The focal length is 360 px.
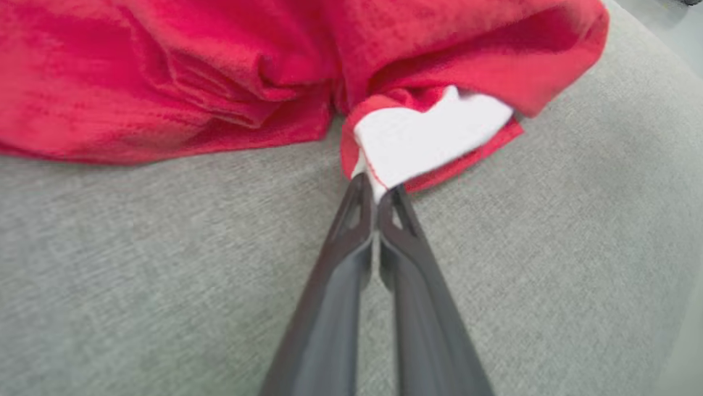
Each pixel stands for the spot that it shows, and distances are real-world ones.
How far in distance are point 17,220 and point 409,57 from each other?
0.126 meters

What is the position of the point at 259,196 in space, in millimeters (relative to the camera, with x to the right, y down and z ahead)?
(-33, -1, 126)

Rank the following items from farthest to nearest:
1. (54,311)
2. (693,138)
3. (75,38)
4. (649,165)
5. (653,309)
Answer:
(693,138), (649,165), (653,309), (75,38), (54,311)

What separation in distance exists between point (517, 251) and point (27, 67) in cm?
19.5

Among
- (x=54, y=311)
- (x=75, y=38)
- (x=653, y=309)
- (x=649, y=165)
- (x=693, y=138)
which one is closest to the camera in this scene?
(x=54, y=311)

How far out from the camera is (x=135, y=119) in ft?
0.354

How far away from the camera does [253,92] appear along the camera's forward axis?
113 millimetres

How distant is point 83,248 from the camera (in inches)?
4.04

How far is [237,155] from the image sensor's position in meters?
0.130

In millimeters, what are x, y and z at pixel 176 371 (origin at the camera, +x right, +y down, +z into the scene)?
(-46, 46, 98)

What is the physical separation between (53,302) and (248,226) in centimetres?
5.4

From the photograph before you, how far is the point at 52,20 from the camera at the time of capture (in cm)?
11.4

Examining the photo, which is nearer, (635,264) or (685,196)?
(635,264)

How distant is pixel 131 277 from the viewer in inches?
4.07

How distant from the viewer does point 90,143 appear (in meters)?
0.107

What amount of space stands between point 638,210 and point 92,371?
270 millimetres

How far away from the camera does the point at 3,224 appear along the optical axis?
0.099 m

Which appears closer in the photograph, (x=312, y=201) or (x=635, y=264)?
(x=312, y=201)

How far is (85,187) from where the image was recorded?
0.109 m

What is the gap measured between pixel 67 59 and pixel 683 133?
1.372 feet

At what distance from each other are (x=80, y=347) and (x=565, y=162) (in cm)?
22.7

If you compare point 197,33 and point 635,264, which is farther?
point 635,264

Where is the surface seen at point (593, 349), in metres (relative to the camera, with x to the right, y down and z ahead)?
(0.106, 0.066, 0.154)
